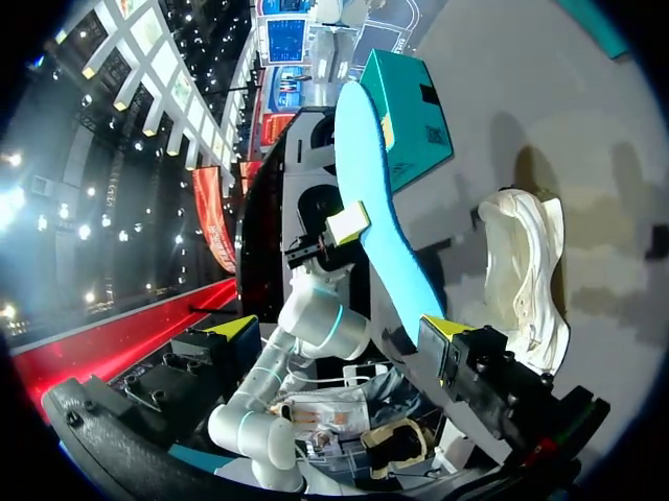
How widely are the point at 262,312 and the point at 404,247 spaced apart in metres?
2.76

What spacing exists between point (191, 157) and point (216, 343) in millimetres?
7250

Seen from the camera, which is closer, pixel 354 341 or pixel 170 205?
pixel 354 341

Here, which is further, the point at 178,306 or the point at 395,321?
the point at 178,306

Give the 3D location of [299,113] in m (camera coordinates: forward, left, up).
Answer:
(2.730, 0.561, 1.798)

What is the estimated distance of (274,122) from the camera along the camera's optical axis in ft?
20.29

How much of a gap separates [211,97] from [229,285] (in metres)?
6.27

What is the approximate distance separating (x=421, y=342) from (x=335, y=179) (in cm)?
275.6

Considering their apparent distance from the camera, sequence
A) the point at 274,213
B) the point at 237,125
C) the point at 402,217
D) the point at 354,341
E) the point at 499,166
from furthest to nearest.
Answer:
the point at 237,125 > the point at 274,213 > the point at 402,217 > the point at 354,341 > the point at 499,166

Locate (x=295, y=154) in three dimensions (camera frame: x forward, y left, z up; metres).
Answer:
(2.648, 0.561, 1.093)

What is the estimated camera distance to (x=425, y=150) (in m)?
0.39

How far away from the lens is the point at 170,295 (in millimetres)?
4583

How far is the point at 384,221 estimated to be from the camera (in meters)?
0.15

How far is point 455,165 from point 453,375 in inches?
17.01

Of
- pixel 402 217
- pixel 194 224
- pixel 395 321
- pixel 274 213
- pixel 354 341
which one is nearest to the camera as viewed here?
pixel 354 341

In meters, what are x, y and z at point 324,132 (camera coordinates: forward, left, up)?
(2.710, 0.196, 1.450)

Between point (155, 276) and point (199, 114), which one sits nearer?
point (155, 276)

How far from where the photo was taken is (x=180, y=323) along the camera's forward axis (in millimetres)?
4682

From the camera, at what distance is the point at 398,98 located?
0.38 meters

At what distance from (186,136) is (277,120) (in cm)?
297.5

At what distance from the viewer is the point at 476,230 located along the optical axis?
0.35 m

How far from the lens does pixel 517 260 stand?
200 mm

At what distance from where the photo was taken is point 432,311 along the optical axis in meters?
0.14
